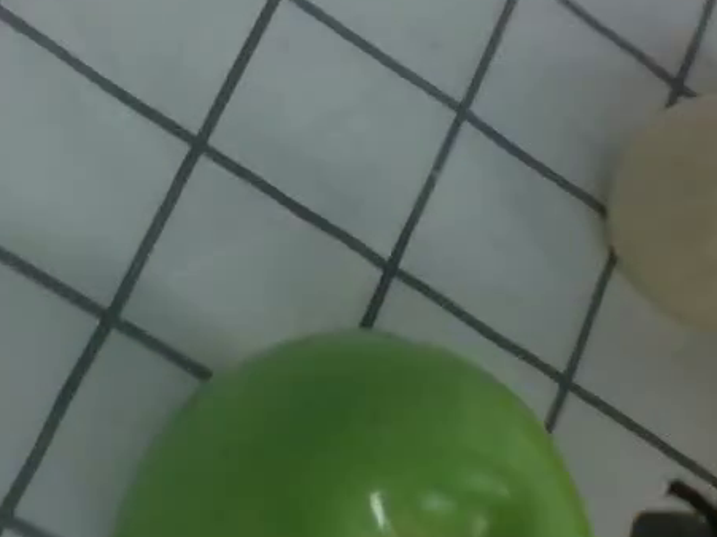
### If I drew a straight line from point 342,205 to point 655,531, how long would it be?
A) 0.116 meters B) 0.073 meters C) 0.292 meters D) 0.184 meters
D

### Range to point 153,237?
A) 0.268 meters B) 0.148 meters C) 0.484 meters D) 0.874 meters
A

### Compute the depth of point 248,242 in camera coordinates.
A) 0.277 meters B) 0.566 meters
A

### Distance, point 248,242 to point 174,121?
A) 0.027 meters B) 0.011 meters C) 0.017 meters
A

